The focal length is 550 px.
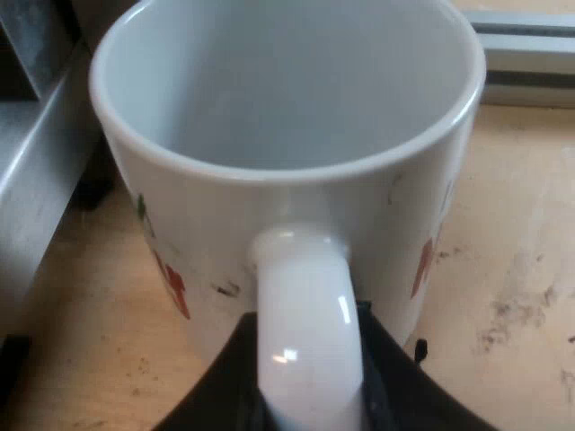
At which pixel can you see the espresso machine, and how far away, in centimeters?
(36,180), 18.7 centimeters

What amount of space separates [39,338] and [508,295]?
0.556ft

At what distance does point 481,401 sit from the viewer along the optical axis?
178 mm

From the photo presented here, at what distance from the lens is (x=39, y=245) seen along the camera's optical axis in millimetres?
190

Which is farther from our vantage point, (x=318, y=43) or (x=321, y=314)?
(x=318, y=43)

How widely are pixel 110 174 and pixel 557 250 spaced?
0.19m

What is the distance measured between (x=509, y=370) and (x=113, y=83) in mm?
150

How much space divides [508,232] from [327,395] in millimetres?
160

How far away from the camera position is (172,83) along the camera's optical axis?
14.8 cm

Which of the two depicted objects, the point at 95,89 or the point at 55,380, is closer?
the point at 95,89

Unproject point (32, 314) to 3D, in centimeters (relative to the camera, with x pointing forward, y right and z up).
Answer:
(20.3, -9.6, -3.3)

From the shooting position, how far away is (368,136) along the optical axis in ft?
0.56

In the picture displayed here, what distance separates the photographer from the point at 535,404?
177mm

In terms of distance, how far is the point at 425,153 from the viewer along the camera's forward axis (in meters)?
0.11

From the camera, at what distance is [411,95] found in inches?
5.84

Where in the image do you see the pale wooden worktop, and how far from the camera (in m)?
[512,287], 0.202 m

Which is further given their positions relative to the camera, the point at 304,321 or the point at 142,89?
the point at 142,89

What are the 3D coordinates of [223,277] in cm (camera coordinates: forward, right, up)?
(12.1, -1.6, -1.2)

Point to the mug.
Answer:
(225, 224)

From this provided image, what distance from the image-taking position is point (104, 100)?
0.12 m
